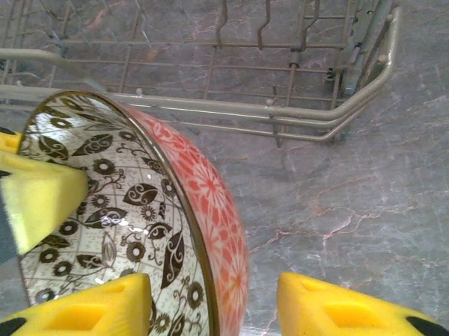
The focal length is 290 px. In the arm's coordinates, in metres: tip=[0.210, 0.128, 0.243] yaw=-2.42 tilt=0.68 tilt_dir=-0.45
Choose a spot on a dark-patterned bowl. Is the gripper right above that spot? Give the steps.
Dark-patterned bowl: at (157, 216)
Spot straight below the gripper: (213, 286)
Error right in the picture ≈ -0.040 m
Error up in the picture ≈ 0.023 m
Picture right, in the arm's axes = (cos(yaw), sin(yaw)) = (cos(-2.42), sin(-2.42)) = (-0.751, -0.661)
Picture up, in the arm's axes = (-sin(yaw), cos(yaw)) = (0.661, -0.751)
Move = error right × picture right + error up × picture up = -0.040 × (-0.751, -0.661) + 0.023 × (0.661, -0.751) = (0.045, 0.009) m
Target = tip + move = (0.210, 0.128) + (0.045, 0.009) = (0.255, 0.137) m
Length of the move = √(0.045² + 0.009²) = 0.046 m
Lined up (within 0.02 m)? 0.046 ≥ 0.02, so no
